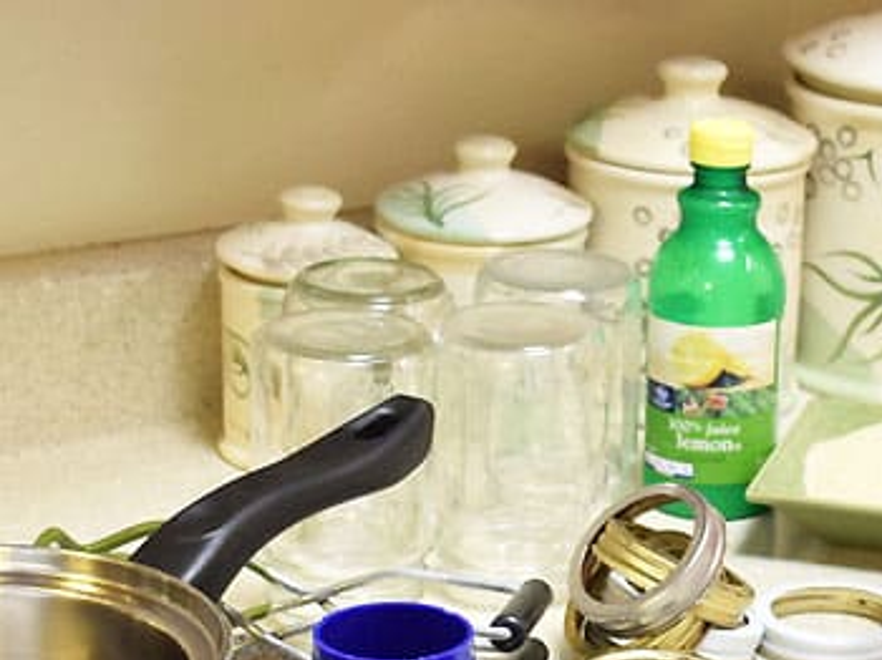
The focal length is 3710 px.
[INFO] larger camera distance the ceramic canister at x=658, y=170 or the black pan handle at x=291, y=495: The ceramic canister.
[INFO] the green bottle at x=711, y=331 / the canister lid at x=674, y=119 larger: The green bottle.
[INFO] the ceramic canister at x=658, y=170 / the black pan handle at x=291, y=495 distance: 40 cm.
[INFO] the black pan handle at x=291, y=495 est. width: 3 cm.
